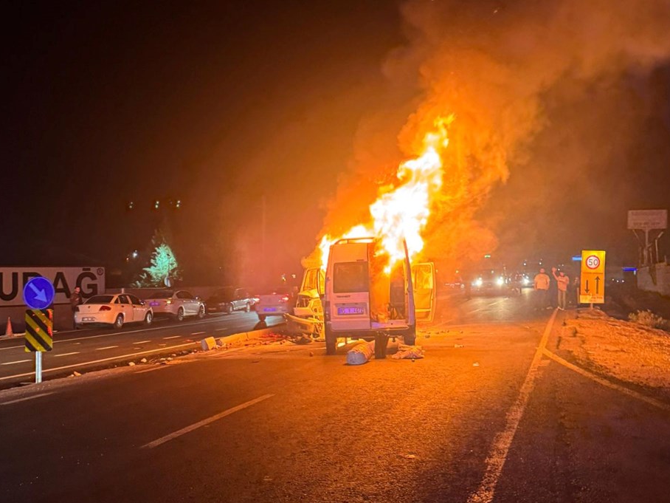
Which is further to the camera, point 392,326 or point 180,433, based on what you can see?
point 392,326

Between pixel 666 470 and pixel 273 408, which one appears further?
pixel 273 408

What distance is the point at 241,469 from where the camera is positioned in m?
6.47

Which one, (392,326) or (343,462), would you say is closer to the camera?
(343,462)

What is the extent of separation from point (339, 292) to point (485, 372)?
14.5ft

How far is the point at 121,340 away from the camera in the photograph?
22.6 m

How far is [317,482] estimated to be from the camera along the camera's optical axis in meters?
6.00

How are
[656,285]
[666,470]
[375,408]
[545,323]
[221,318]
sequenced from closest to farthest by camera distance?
1. [666,470]
2. [375,408]
3. [545,323]
4. [221,318]
5. [656,285]

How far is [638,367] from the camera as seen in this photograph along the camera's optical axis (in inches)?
497

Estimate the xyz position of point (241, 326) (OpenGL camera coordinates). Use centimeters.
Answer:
(-406, -324, -2762)

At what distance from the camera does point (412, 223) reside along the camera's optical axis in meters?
18.3

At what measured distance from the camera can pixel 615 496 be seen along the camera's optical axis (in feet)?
18.0

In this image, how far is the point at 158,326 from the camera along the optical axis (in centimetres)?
2874

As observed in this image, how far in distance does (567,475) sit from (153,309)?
2841cm

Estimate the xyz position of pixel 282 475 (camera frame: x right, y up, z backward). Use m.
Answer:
(-0.52, -2.20, -6.25)

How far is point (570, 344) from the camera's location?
16.4 meters

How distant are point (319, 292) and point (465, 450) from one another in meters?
11.2

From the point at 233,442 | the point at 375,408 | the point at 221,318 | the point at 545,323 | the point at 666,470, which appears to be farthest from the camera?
the point at 221,318

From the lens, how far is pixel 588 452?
267 inches

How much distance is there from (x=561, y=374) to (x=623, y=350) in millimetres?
4470

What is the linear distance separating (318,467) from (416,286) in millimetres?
12139

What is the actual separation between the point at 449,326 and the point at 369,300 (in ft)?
26.9

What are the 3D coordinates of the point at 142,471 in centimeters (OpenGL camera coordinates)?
(-197, -224, -647)
